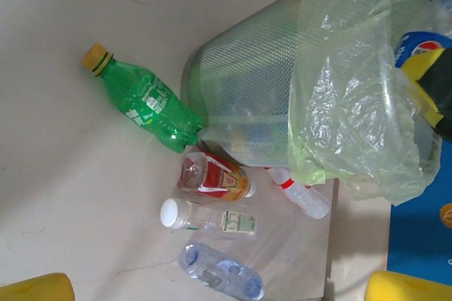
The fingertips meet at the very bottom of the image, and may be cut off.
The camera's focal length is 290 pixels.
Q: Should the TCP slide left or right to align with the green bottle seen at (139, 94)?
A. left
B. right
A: A
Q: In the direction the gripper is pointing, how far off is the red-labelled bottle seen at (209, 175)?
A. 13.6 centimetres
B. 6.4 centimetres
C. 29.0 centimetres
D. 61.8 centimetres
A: C
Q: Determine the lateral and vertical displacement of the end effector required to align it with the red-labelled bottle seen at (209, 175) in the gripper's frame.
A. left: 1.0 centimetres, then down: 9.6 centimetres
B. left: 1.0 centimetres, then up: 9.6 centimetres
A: A
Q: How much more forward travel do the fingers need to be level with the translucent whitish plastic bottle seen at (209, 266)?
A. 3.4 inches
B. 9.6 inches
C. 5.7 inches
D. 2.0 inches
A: B
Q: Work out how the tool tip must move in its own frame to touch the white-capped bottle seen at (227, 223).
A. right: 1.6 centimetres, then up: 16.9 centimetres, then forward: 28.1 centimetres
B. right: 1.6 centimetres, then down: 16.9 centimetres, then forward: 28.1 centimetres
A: B
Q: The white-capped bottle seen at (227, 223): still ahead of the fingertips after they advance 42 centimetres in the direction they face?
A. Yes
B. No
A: B
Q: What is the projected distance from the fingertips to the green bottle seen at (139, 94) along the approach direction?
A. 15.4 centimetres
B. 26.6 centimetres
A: B
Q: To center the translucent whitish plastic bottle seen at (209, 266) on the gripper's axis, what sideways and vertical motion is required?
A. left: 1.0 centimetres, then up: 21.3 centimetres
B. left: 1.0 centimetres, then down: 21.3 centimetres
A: B
